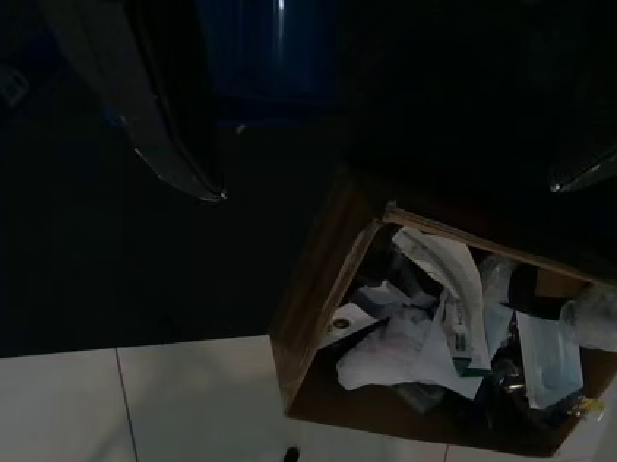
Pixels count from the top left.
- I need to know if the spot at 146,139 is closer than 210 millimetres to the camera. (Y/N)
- Y.
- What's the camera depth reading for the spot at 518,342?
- 722 millimetres.
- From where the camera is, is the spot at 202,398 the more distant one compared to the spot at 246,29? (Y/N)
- Y.
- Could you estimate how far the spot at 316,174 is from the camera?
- 704 millimetres.
